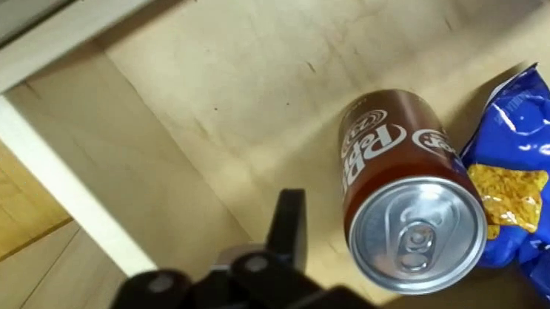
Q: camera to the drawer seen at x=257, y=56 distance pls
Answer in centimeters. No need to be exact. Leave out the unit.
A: 29
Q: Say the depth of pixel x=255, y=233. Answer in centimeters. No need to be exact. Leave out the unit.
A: 34
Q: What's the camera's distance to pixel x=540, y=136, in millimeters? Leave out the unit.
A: 249
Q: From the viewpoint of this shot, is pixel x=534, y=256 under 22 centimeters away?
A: no
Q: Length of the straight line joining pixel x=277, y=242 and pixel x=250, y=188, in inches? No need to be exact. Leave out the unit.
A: 8
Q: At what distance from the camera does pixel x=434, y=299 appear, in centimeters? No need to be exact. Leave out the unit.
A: 33
